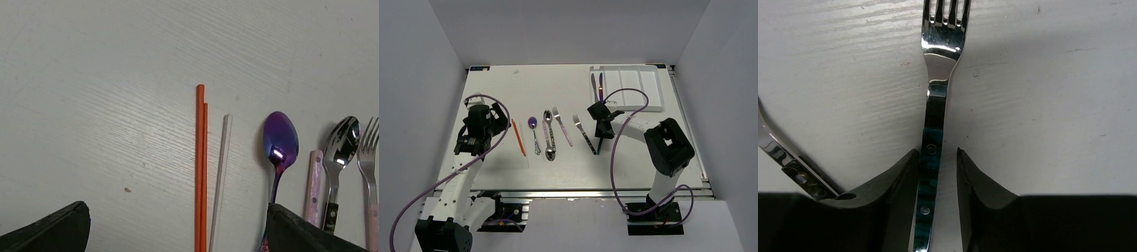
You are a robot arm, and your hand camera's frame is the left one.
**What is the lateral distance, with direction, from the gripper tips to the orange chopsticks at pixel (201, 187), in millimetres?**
18 to the right

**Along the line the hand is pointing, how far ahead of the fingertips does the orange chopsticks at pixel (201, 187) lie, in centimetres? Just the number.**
11.6

